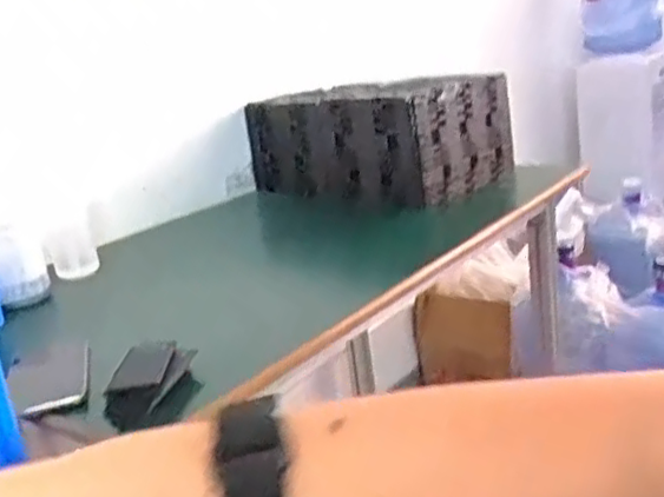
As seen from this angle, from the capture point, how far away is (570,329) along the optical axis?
61.92 inches

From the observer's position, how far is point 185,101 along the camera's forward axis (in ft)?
4.163

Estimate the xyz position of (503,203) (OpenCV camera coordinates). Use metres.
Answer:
(0.310, -0.082, 1.343)

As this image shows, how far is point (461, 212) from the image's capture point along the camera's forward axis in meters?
1.302

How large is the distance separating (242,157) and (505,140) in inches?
18.98

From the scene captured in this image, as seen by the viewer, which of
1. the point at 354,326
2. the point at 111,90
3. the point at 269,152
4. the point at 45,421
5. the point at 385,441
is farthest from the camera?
the point at 269,152

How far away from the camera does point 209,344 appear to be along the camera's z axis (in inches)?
55.77

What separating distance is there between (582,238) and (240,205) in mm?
967

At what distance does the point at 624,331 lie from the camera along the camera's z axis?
1.538 metres

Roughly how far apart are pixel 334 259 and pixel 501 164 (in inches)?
13.80

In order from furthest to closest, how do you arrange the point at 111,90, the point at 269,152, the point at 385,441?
the point at 269,152, the point at 111,90, the point at 385,441

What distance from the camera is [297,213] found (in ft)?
4.503

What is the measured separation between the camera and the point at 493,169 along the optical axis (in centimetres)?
127.9

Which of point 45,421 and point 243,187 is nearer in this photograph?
point 45,421

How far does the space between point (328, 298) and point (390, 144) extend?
1.263ft

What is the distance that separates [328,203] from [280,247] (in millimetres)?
142

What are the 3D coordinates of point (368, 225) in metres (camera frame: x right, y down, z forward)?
(0.065, -0.041, 1.333)

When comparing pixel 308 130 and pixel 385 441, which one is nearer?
pixel 385 441

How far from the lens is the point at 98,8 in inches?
49.94

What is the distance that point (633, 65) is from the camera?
6.636ft

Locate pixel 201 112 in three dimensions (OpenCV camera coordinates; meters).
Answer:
(-0.225, -0.235, 1.299)

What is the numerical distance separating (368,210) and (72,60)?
563 mm
